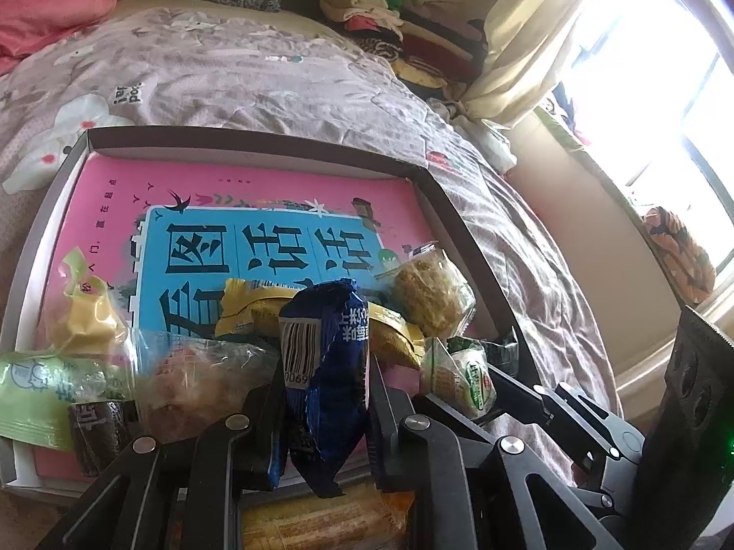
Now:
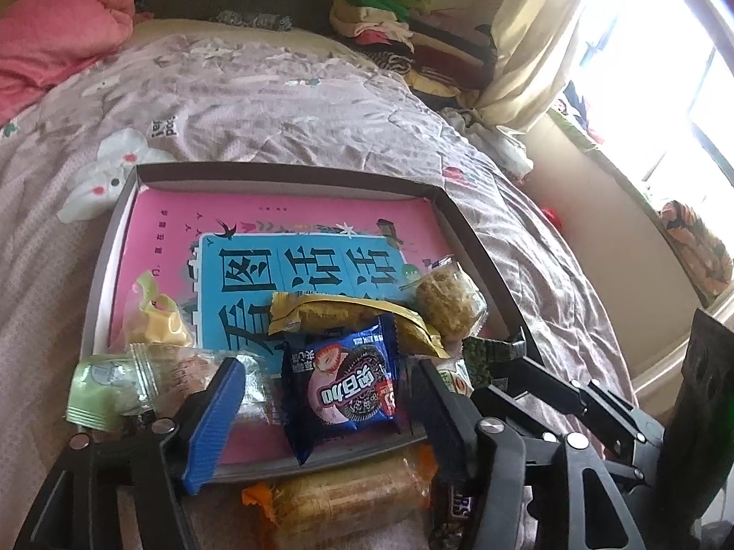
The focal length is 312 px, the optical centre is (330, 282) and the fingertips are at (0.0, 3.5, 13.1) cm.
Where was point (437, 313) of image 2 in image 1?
[419, 307]
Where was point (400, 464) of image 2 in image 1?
[371, 493]
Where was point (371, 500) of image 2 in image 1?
[335, 537]
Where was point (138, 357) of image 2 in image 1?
[60, 353]
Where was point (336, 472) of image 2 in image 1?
[292, 503]
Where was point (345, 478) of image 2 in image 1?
[302, 509]
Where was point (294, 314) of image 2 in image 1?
[245, 313]
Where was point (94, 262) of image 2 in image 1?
[24, 238]
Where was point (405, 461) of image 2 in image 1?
[376, 489]
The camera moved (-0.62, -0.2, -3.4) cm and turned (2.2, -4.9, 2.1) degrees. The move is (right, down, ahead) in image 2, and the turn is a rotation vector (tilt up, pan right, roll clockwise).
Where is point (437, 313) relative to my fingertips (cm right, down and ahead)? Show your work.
Same point in image 1: (419, 307)
Lens distortion: too large to triangulate
Depth by eye ≈ 21.7 cm
Right of the camera ≈ 7.8 cm
Down from the camera ≈ 2.3 cm
From the fingertips = (right, down, depth) − fingertips = (7.8, 2.3, 21.7) − (0.0, 3.5, 13.1) = (7.8, -1.2, 8.6) cm
Between the fingers? no
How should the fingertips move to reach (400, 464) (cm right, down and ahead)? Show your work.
Same point in image 1: (371, 493)
Lens distortion: too large to triangulate
Depth by eye ≈ 13.5 cm
Right of the camera ≈ 3.5 cm
Down from the camera ≈ 9.2 cm
From the fingertips = (right, down, depth) − fingertips = (3.5, 9.2, 13.5) − (0.0, 3.5, 13.1) = (3.5, 5.7, 0.4) cm
Between the fingers? no
